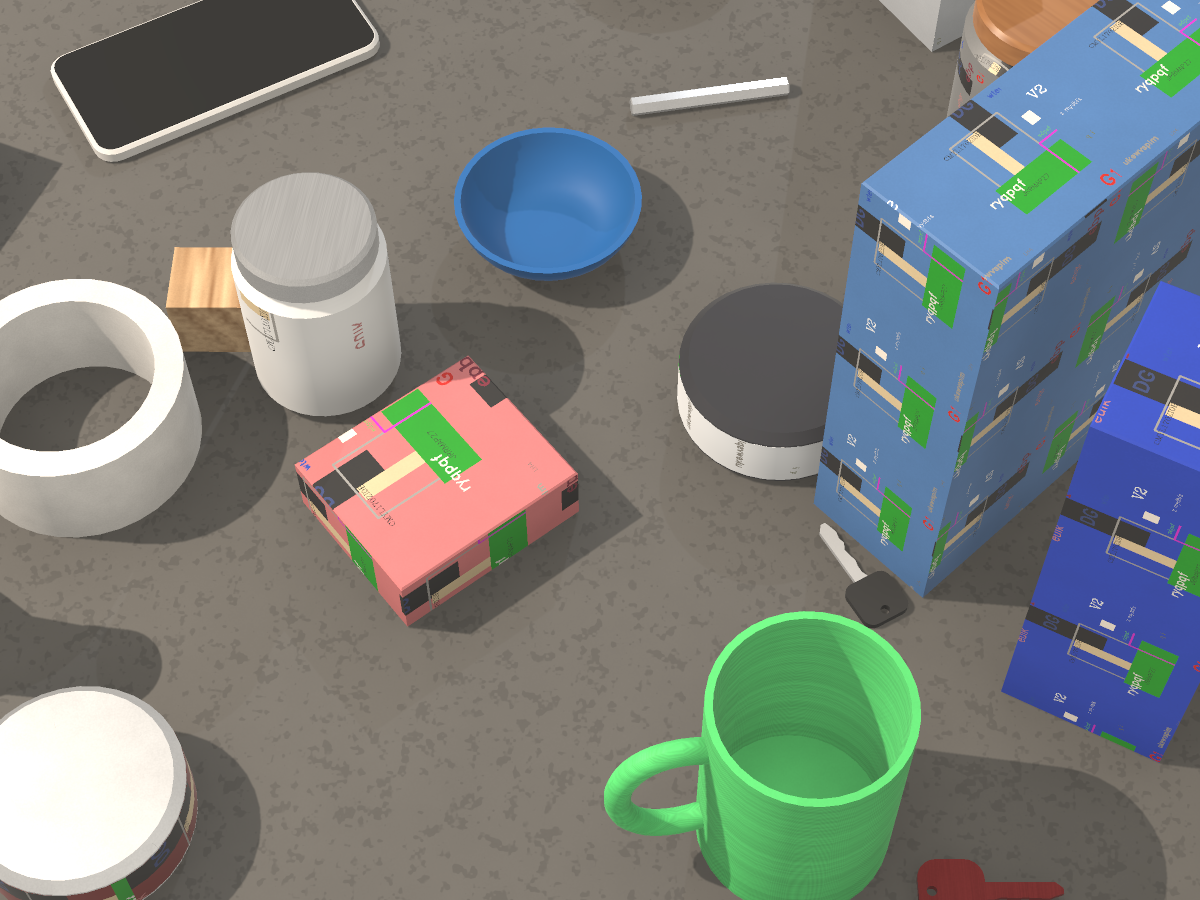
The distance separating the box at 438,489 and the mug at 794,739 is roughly 0.176 metres.
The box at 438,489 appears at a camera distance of 0.882 metres.
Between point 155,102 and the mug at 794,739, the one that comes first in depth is the mug at 794,739.
